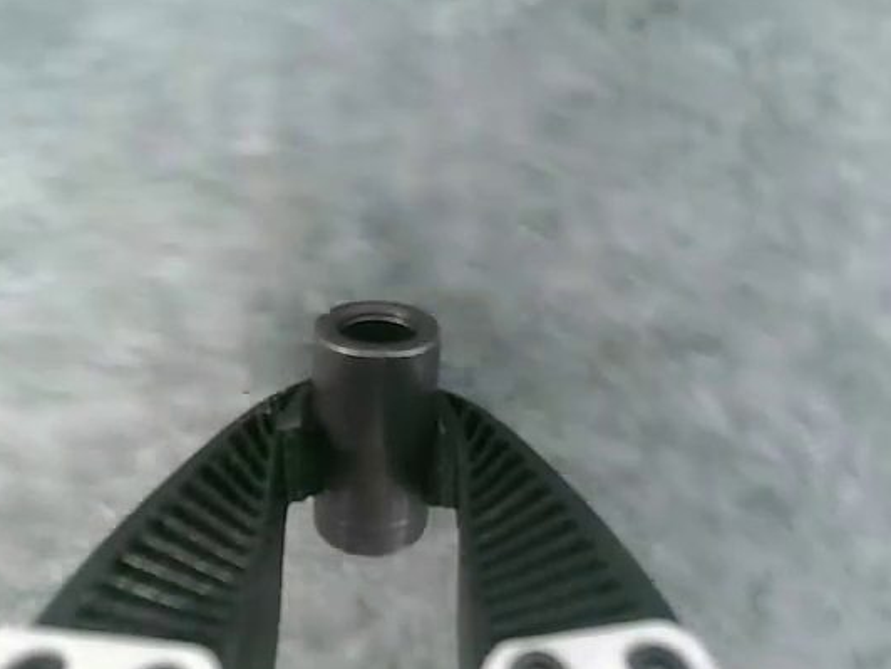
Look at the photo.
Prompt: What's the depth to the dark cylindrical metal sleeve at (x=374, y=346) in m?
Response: 0.106 meters

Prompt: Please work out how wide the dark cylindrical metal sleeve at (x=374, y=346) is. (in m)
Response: 0.017 meters

